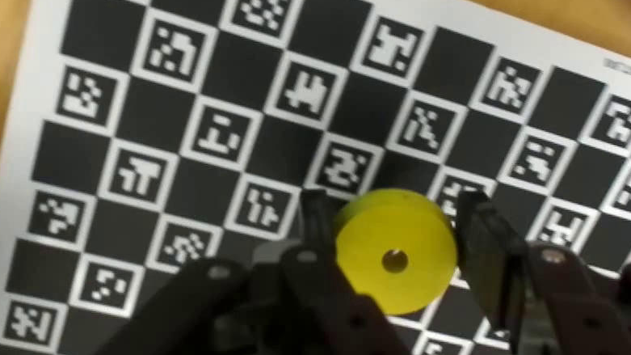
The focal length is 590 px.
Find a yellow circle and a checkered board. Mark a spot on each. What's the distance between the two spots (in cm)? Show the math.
Yellow circle: at (394, 238), depth ≈ 15.9 cm
Checkered board: at (247, 69), depth ≈ 17.2 cm
Offset across the image ≈ 6.2 cm
Depth offset = 17.2 - 15.9 = 1.3 cm
Straight-line distance = sqrt(offset across the image^2 + depth offset^2) = sqrt(6.2^2 + 1.3^2) = 6.3 cm
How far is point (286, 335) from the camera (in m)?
0.119
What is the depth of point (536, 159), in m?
0.191
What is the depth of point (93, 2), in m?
0.161
